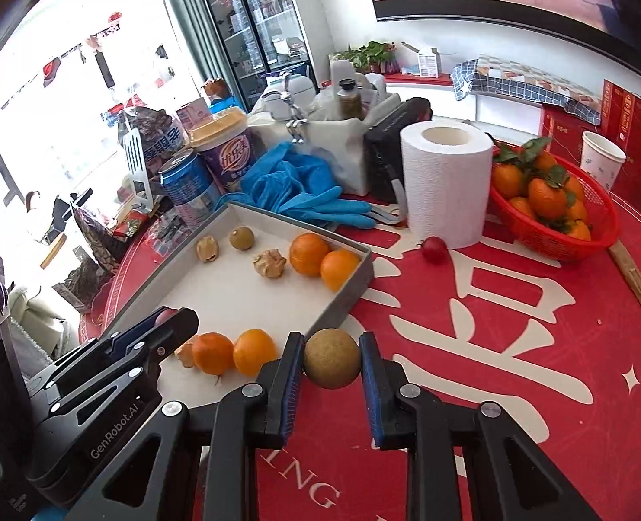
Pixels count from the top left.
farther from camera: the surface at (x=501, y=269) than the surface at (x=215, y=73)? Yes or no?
no
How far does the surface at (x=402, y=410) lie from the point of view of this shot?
about 7.0 centimetres
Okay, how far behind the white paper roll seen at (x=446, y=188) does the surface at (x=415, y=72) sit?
about 113.6 centimetres
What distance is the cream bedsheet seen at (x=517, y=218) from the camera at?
I can't find the cream bedsheet in this picture.
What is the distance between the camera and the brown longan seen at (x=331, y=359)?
about 9.9 centimetres
